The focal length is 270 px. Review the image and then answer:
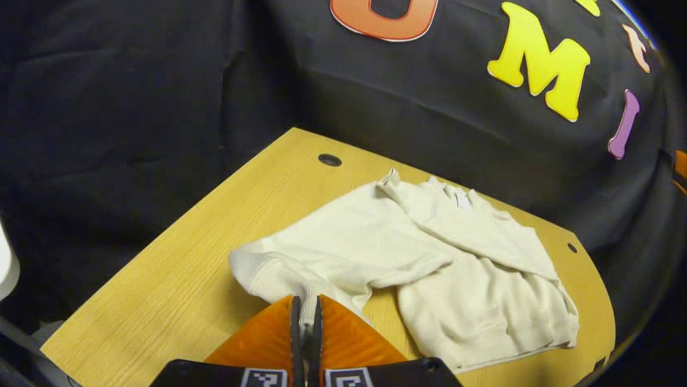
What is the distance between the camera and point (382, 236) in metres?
0.344

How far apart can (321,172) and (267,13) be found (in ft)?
1.708

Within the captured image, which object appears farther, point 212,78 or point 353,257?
point 212,78

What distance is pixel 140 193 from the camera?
0.576 metres

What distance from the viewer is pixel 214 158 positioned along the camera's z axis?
2.429 feet

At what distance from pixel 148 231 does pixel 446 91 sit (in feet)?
3.224

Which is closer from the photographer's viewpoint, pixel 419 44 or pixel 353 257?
pixel 353 257

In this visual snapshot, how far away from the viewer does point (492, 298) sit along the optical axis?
28.7cm

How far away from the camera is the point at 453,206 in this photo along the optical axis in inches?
19.30

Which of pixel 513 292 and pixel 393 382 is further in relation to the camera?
pixel 513 292

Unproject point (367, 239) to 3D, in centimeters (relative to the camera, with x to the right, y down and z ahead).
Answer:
(3.2, 6.7, 33.1)

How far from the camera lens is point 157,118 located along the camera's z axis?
0.514m

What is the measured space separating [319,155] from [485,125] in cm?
46.6

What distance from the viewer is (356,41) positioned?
0.562 m

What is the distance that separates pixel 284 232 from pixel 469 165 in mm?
605

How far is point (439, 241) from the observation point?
1.243 feet

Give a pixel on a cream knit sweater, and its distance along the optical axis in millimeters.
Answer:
(442, 258), 315 millimeters

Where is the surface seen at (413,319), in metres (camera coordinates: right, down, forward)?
(0.080, 0.154, 0.250)
